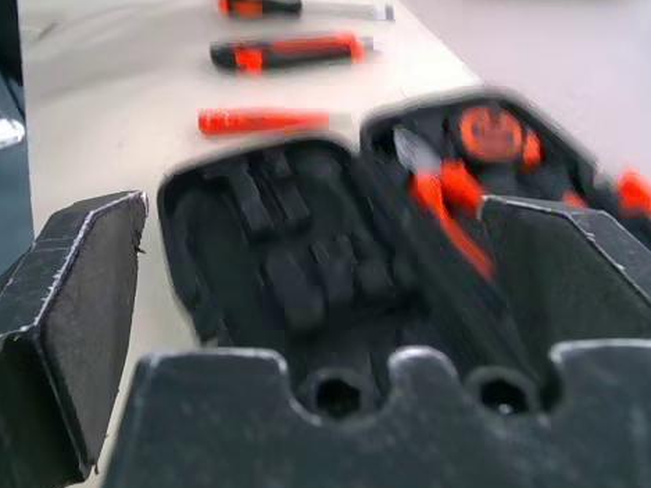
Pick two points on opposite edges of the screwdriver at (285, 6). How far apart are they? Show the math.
True span: about 17.9 cm
Edge pixels: (218, 4), (393, 10)
Span in pixels = sqrt((393 - 218)^2 + (10 - 4)^2) = 175 px
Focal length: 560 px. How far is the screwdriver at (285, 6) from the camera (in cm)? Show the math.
Distance = focal length * true span / span in pixels = 560 * 17.9 / 175 = 57.3 cm
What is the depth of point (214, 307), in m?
0.303
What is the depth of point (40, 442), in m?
0.062
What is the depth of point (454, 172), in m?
0.367
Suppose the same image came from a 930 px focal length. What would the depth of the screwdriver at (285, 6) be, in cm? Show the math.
Distance = focal length * true span / span in pixels = 930 * 17.9 / 175 = 95.1 cm
